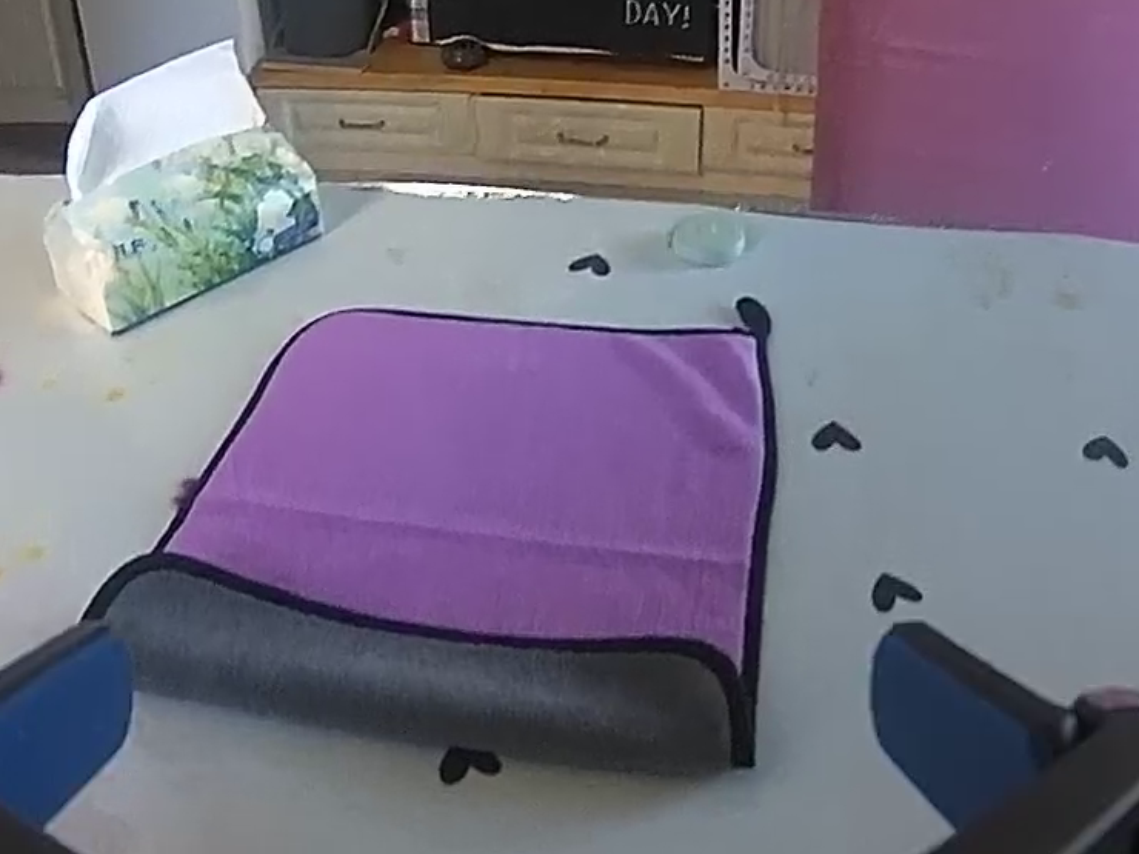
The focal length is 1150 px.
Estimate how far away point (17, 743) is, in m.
0.099
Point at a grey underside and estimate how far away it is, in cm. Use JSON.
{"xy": [199, 639], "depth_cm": 47.8}
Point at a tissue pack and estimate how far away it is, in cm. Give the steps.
Pixel: (217, 208)
Edge pixels: (58, 282), (307, 164)
Size in the image = √((307 - 58)² + (282 - 164)²) = 276 px
Real size ≈ 18.7 cm
Distance from the camera = focal length · real size / size in the image = 1150 · 18.7 / 276 = 77.9 cm
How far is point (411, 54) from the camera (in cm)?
246.2
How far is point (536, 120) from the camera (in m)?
2.364
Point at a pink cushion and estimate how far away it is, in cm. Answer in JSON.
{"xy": [1021, 62], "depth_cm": 181.3}
